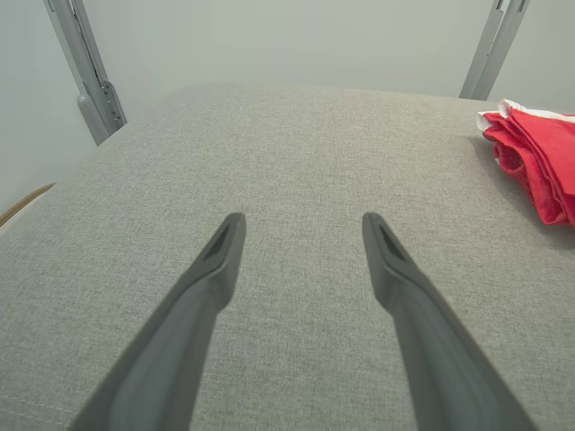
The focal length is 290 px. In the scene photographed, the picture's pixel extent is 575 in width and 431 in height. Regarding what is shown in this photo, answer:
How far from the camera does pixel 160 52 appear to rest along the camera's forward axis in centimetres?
74.3

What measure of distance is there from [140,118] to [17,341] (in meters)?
0.306

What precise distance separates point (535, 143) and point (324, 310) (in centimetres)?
22.3

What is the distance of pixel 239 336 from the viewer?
0.179m

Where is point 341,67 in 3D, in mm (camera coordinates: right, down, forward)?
(135, -369, 707)

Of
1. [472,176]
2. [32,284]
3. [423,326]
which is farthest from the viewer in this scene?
[472,176]

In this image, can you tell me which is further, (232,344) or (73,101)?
(73,101)

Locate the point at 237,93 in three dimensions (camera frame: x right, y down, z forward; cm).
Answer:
(-7.5, -18.5, 43.3)

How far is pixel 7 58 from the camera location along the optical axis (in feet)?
1.655

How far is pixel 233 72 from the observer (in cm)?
75.4

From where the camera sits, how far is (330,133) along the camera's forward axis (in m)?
0.326

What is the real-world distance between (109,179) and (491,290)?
1.097 feet

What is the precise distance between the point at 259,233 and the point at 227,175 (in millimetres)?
79

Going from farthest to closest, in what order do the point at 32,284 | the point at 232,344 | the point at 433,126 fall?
the point at 433,126 > the point at 32,284 > the point at 232,344

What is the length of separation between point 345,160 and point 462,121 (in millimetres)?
189

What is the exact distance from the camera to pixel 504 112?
27.6 centimetres

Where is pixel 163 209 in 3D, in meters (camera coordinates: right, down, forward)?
(-0.104, -0.005, 0.245)

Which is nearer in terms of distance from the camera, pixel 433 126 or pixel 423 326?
pixel 423 326

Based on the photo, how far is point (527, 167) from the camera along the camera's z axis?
22.5 cm

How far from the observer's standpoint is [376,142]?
312 millimetres

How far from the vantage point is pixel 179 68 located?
0.765 meters

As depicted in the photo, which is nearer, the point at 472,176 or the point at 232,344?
the point at 232,344

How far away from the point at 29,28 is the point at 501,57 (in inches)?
40.15
